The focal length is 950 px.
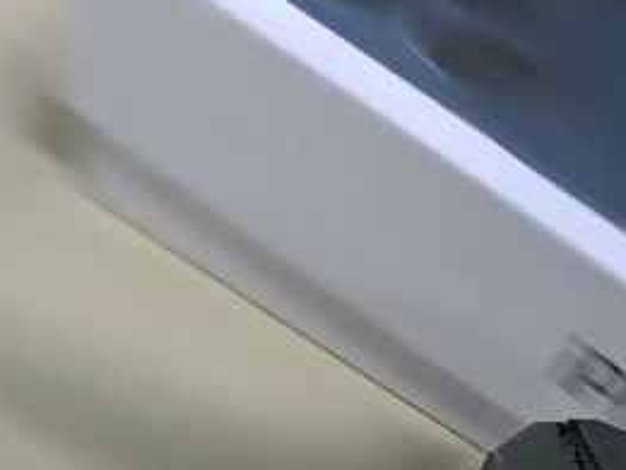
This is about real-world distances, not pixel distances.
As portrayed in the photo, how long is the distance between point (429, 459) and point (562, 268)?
40 millimetres

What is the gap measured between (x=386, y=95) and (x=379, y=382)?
4.2 cm

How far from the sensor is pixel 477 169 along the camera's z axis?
10.1cm

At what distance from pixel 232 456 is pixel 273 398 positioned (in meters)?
0.011

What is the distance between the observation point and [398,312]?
0.388 ft

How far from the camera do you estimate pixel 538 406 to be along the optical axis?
0.109m

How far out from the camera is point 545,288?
10.0 centimetres

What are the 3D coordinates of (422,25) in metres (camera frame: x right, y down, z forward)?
(0.014, -0.026, 0.122)

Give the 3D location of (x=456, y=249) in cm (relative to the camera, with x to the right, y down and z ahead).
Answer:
(1.6, 0.2, 10.7)

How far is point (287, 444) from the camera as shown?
4.86 inches

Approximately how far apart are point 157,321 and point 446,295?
44 mm

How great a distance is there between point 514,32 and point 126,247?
0.062 meters

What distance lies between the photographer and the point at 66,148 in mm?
156

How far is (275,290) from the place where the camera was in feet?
0.441

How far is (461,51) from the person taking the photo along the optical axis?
0.120 metres

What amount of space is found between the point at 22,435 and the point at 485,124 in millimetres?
66

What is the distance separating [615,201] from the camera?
0.103 meters

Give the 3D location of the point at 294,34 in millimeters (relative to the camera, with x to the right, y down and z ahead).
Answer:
(-2, -22, 113)
